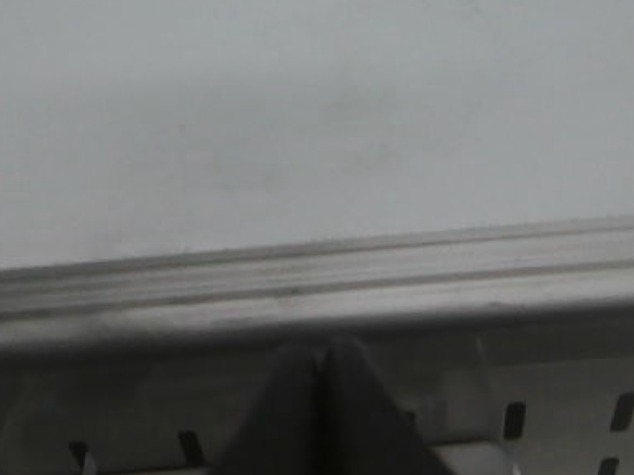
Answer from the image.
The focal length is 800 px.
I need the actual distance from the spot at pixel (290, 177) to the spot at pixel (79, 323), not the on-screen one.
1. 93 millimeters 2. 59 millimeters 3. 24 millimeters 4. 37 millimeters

2

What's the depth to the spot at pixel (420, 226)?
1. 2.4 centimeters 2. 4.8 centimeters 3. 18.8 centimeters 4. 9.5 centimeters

3

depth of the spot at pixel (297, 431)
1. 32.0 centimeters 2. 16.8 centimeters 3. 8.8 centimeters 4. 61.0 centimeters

3

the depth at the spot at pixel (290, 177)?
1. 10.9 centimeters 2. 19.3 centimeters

2

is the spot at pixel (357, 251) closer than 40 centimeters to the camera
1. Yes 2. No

1

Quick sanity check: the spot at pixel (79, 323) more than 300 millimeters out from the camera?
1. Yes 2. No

2

